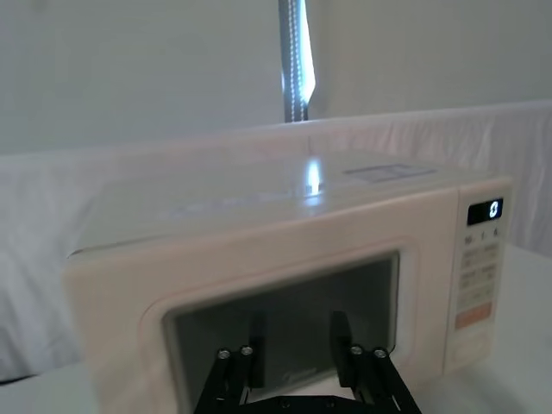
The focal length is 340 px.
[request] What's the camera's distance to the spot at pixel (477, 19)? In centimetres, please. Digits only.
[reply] 105.1
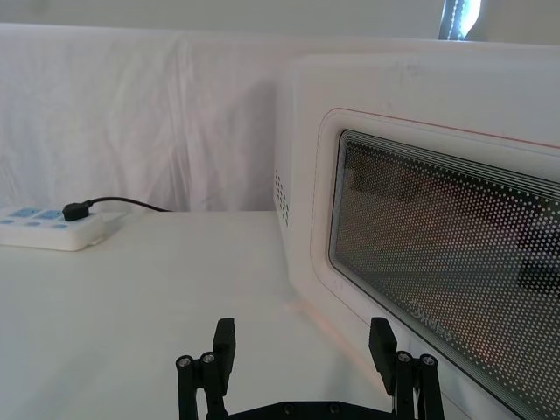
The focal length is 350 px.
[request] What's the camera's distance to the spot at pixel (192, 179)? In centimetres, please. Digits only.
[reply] 66.8
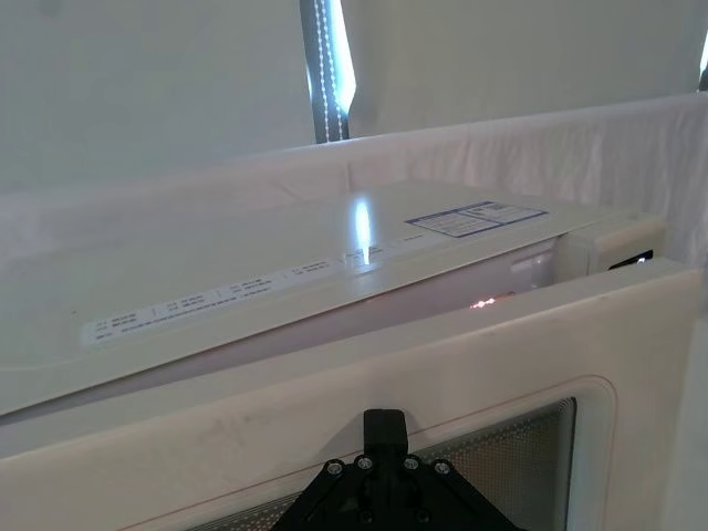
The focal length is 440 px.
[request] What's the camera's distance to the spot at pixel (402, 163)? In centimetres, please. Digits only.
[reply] 59.4
